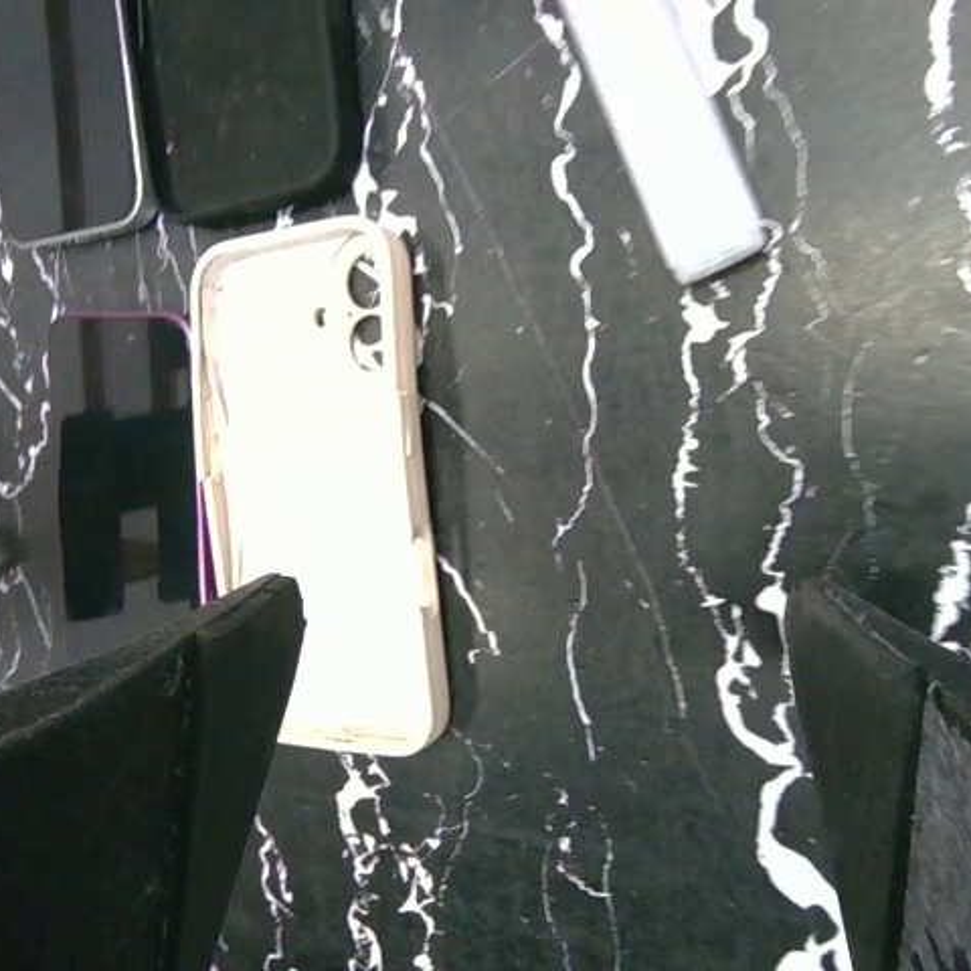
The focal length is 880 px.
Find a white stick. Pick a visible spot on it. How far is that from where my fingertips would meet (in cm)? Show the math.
Where the fingertips would meet: at (539, 598), depth: about 14.9 cm
White stick: at (668, 132), depth: about 19.5 cm
Forward = object depth - fingertip depth = 19.5 - 14.9 = 4.6 cm
Right of the fingertips: about 2.6 cm
Down from the fingertips: about -9.8 cm
Total distance = sqrt(forward^2 + right^2 + down^2) = sqrt(4.6^2 + 2.6^2 + (-9.8)^2) = 11.1 cm
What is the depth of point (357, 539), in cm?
25.8
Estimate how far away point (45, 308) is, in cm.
30.6
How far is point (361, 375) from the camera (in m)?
0.252
